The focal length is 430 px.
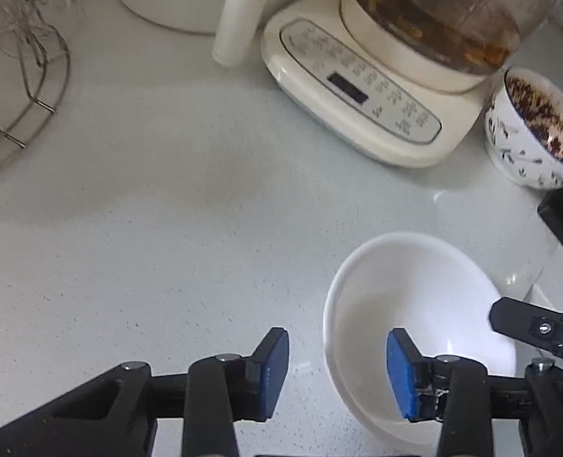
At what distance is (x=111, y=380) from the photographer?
90 millimetres

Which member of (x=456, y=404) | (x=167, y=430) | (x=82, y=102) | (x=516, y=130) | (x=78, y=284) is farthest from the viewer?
(x=516, y=130)

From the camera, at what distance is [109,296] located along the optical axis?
21.6 centimetres

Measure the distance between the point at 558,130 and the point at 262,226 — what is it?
1.051 feet

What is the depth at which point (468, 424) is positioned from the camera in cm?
6.8

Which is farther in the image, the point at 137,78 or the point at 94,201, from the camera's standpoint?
the point at 137,78

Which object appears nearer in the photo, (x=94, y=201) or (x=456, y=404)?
(x=456, y=404)

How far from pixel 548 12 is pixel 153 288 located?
1.107 feet

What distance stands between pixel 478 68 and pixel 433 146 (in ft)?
0.28

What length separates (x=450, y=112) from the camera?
31.3cm

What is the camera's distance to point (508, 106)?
0.991ft

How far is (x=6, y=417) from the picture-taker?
170 mm

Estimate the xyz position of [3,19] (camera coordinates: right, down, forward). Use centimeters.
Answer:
(-16.2, -11.7, 18.5)

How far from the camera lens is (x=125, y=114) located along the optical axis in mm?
269

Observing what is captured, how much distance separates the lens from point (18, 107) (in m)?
0.24

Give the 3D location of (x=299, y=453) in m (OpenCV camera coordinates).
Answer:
(0.006, 0.117, 0.204)

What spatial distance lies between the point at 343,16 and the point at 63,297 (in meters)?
0.29
